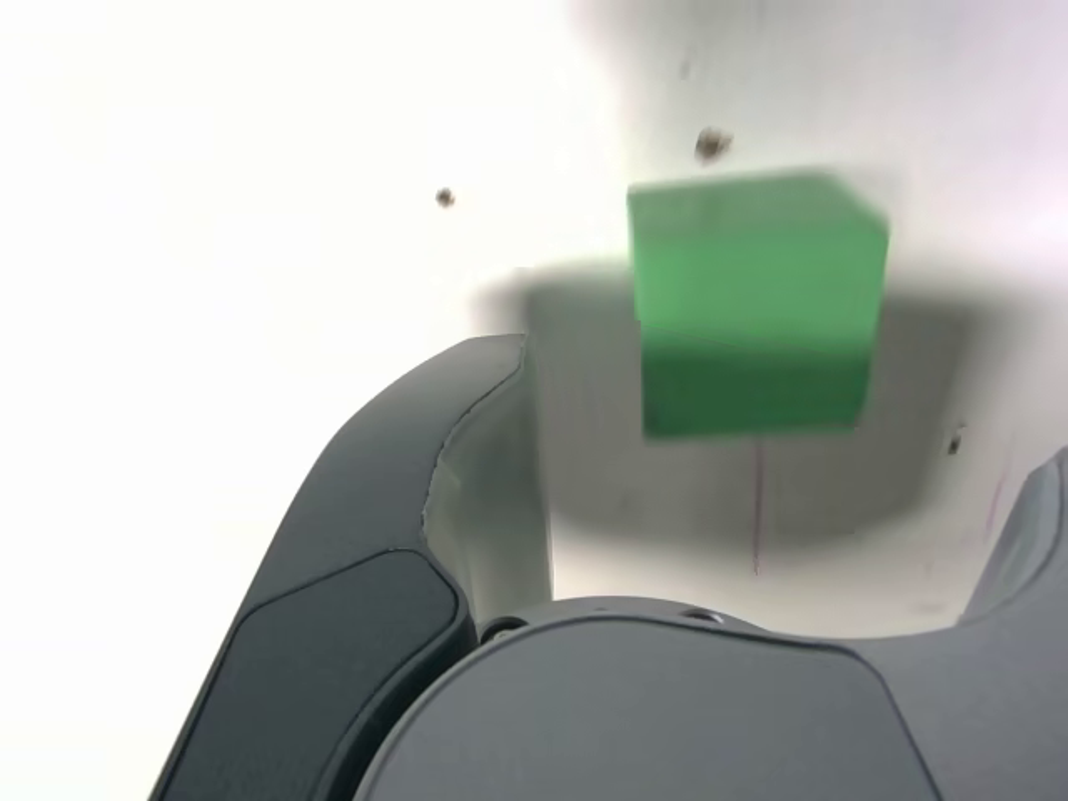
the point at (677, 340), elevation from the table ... 4cm.
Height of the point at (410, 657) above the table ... 10cm.
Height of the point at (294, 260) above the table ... 0cm.
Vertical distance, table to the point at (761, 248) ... 4cm.
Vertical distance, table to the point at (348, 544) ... 9cm.
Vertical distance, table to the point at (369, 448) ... 7cm.
